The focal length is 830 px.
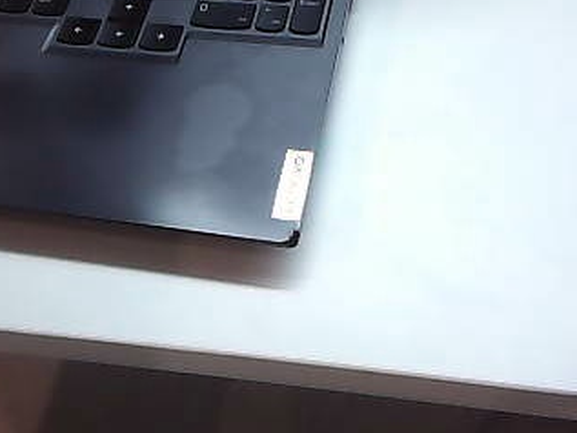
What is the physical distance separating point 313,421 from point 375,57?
0.764 meters

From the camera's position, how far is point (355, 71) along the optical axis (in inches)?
14.81

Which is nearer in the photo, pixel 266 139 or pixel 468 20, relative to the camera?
pixel 266 139

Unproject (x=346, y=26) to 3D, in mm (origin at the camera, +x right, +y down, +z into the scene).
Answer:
(27, -89, 383)

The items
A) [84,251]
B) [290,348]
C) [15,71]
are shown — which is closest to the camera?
[290,348]

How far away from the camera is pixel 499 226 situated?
0.330 meters

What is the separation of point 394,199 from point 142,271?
0.106m

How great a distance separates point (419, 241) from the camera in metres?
0.330

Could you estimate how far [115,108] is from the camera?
13.96 inches

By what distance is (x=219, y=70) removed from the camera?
0.359 meters

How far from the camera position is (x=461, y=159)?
0.347 meters

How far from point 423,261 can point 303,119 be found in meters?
0.075

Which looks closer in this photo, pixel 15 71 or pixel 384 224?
pixel 384 224

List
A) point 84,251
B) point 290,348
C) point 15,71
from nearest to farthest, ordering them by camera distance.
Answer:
1. point 290,348
2. point 84,251
3. point 15,71

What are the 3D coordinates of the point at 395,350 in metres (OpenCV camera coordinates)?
(0.039, 0.048, 0.309)

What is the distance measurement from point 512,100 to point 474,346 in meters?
0.114

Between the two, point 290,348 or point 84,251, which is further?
point 84,251

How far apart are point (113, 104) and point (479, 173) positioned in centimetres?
15.8

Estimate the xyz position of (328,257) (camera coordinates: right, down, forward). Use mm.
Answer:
(16, 16, 330)

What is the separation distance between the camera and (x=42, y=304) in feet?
1.090

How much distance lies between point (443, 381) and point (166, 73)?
0.173 metres

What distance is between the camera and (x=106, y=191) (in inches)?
13.07

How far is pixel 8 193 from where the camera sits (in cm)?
33.6
